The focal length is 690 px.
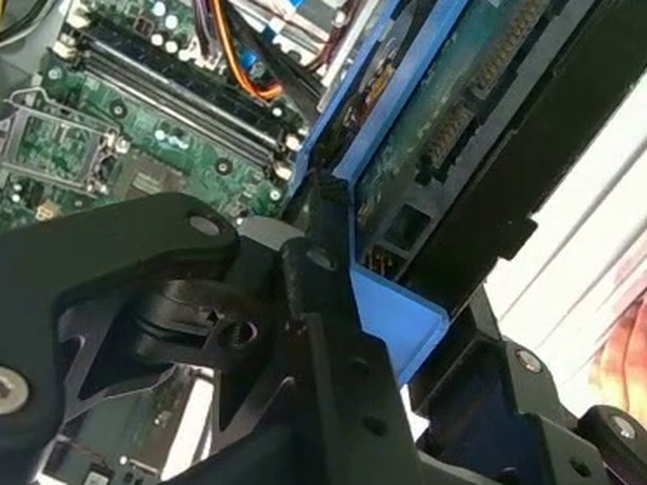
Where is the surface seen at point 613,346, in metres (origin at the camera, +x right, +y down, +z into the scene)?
(0.215, 0.077, 0.502)

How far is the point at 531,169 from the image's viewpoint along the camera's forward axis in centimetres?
11.4

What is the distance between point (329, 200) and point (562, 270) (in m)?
0.400

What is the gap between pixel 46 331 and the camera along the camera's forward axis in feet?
0.249

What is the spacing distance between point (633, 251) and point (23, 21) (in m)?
0.429

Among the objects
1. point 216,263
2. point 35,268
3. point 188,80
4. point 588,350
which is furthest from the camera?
point 588,350

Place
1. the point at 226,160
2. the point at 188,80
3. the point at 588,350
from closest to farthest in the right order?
the point at 188,80 → the point at 226,160 → the point at 588,350

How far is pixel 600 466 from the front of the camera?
9.2cm

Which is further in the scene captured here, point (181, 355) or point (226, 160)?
point (226, 160)

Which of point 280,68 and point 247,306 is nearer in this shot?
point 247,306

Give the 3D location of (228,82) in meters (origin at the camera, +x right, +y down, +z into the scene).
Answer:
(-0.057, -0.096, 0.425)

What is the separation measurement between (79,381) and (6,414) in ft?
0.103

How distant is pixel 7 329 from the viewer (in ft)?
0.242

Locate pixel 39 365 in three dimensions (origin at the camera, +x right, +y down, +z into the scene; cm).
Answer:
(-2.9, 1.3, 7.1)

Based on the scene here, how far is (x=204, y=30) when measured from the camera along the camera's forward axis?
0.378m

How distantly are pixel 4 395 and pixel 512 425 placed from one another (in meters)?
0.071

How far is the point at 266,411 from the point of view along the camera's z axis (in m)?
0.094

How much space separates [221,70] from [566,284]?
286 millimetres

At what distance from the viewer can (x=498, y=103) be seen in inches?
4.42

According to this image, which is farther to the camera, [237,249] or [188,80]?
[188,80]

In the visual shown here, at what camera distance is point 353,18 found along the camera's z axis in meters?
0.301

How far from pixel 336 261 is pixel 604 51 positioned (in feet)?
0.172

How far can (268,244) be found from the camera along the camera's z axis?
0.119 meters
